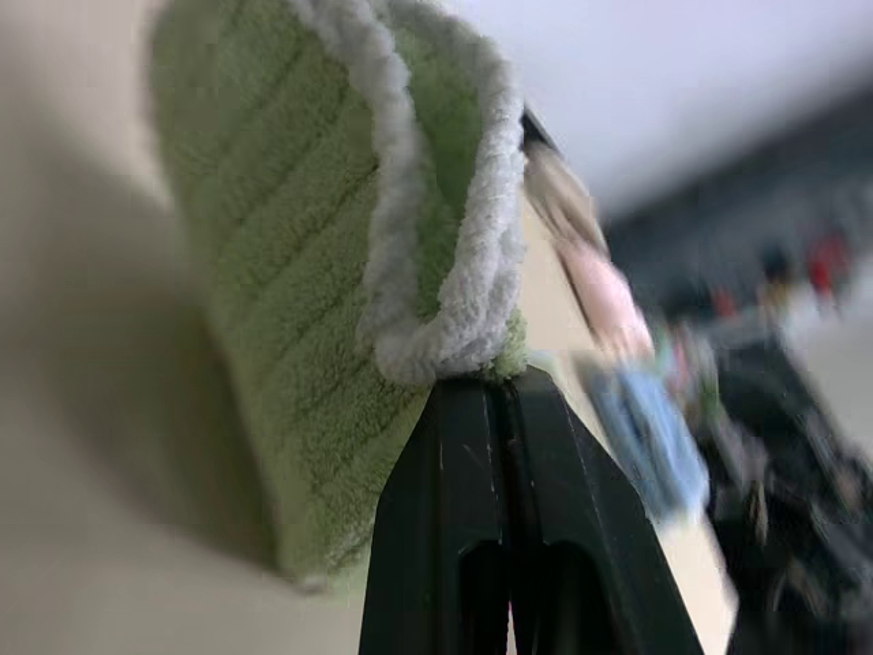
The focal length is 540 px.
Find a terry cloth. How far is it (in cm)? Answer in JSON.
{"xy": [652, 446], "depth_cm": 49.3}
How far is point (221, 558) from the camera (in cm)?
12.9
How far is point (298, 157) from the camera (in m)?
0.116
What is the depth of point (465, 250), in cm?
7.9
